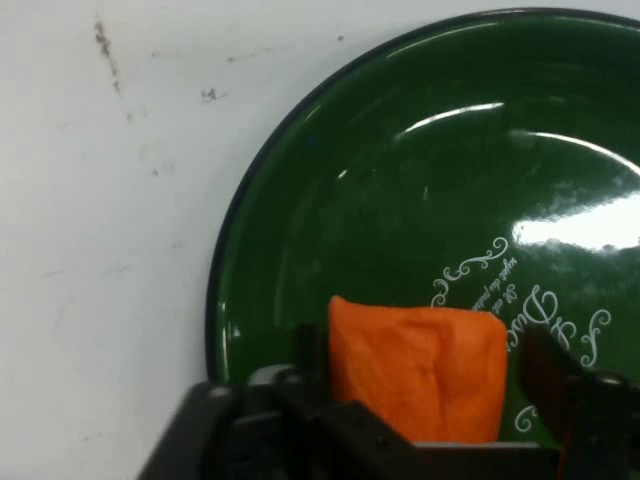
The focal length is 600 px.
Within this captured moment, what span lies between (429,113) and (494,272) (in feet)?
0.218

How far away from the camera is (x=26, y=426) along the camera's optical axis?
0.235m

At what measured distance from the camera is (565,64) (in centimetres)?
22.8

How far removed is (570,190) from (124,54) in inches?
7.77

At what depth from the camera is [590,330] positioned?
0.725 feet

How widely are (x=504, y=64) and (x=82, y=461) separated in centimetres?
21.8

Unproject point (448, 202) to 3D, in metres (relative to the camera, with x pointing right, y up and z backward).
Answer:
(0.050, 0.014, -0.236)

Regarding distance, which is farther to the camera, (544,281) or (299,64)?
(299,64)

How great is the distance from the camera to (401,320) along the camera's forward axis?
17.5 centimetres

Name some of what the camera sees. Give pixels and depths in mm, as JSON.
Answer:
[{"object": "green plate", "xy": [400, 200], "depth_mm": 236}]

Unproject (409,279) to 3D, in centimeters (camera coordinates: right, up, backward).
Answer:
(3.4, -1.5, -23.0)

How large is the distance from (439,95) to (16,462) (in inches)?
8.45

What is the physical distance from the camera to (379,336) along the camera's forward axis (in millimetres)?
174

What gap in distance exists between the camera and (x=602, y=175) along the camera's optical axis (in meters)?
0.234

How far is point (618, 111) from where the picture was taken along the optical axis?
0.764ft

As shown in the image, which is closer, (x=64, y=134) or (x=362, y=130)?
(x=362, y=130)

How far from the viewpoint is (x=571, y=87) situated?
9.16 inches

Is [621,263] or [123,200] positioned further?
[123,200]
